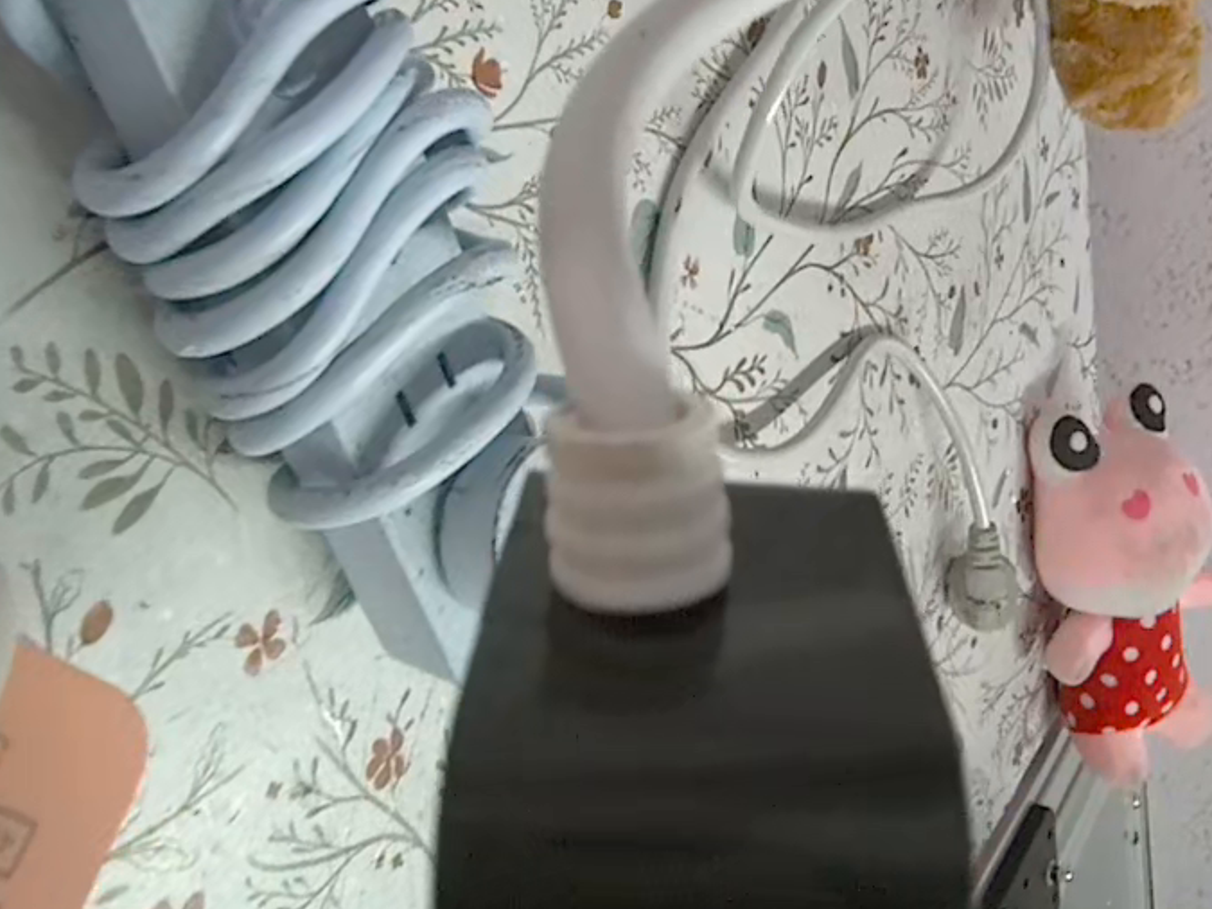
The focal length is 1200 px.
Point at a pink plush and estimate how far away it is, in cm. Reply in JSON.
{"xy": [1126, 512], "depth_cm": 62.9}
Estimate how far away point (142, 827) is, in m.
0.23
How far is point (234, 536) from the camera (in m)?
0.24
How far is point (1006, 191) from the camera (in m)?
0.56
